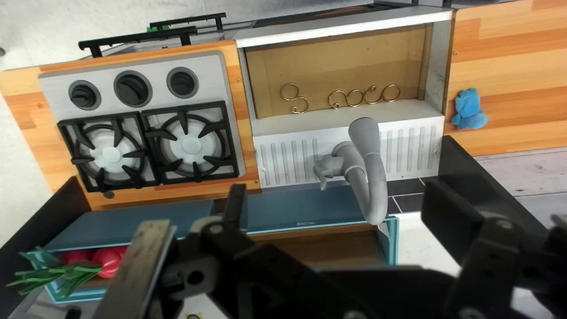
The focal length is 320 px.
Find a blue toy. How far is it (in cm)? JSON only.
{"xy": [469, 108], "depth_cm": 51.1}
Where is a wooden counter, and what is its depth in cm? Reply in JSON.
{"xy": [522, 95], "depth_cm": 52.3}
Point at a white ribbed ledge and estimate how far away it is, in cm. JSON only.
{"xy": [412, 153], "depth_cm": 55.7}
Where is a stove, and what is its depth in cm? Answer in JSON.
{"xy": [146, 115], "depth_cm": 55.7}
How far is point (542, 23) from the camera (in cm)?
47.8
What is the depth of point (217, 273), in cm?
11.3
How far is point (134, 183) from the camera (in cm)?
60.0
